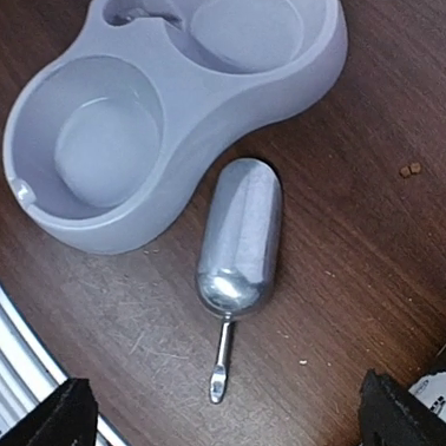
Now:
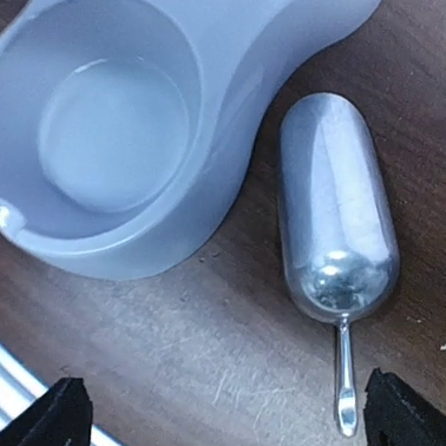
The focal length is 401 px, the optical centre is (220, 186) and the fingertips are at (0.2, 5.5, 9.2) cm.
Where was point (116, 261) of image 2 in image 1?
[88, 239]
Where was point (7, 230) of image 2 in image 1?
[22, 202]
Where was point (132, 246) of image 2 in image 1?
[100, 231]
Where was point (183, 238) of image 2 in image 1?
[134, 235]
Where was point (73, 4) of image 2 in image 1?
[96, 59]
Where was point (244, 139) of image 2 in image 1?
[190, 179]
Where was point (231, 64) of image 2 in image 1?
[185, 131]
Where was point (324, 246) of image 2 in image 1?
[218, 262]
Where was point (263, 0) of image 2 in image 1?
[220, 90]
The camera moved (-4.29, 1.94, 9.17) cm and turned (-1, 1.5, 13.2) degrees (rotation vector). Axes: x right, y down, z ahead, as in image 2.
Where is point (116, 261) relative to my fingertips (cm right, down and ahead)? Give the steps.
Same point in image 1: (88, 239)
Lens distortion: too large to triangulate
Estimated depth ≈ 17.7 cm
Right of the camera ≈ -4.8 cm
Down from the camera ≈ 3.4 cm
Offset = (right, down, depth) - fingertips = (-4.8, 3.4, 17.7) - (0.2, 5.5, 9.2) = (-5.0, -2.1, 8.5) cm
Between the fingers? no
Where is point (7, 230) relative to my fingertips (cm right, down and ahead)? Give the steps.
Same point in image 1: (22, 202)
Lens distortion: too large to triangulate
Estimated depth ≈ 17.4 cm
Right of the camera ≈ -10.3 cm
Down from the camera ≈ 2.1 cm
Offset = (right, down, depth) - fingertips = (-10.3, 2.1, 17.4) - (0.2, 5.5, 9.2) = (-10.5, -3.4, 8.2) cm
Between the fingers? no
